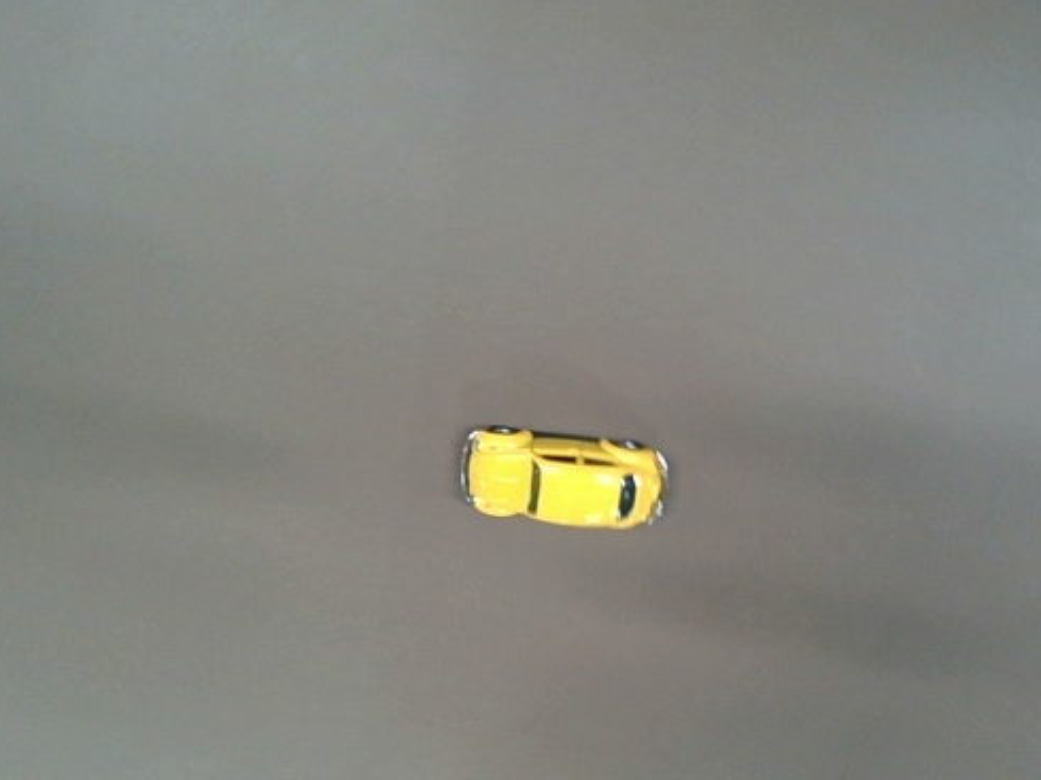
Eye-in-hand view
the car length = 4.4 inches.
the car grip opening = 1.9 inches.
